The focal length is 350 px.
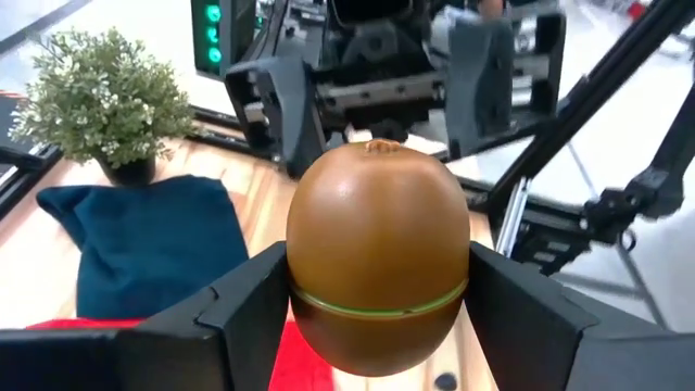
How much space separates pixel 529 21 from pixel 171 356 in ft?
0.72

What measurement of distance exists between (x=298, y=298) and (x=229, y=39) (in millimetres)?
1876

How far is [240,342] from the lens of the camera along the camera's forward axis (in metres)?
0.07

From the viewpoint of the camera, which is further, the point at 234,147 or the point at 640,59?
the point at 234,147

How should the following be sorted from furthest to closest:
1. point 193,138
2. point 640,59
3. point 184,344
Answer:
point 193,138 → point 640,59 → point 184,344

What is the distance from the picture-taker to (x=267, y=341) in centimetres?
8.3

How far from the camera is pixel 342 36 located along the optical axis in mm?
216

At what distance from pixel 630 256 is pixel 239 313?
2730 millimetres

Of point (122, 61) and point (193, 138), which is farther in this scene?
point (193, 138)

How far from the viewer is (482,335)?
0.304 feet

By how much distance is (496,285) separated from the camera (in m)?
0.09

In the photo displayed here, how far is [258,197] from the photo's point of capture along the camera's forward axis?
58.5 cm

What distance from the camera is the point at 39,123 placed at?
38.6 centimetres

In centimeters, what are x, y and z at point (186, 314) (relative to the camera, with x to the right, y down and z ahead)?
(-2.9, 2.0, 6.2)

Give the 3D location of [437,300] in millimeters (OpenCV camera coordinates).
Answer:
(21, 25, 85)

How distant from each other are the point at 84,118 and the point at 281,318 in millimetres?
413

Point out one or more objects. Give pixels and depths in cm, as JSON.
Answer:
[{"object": "smooth brown egg-shaped toy fruit", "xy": [378, 259], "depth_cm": 7.9}]

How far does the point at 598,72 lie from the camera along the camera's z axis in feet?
1.51
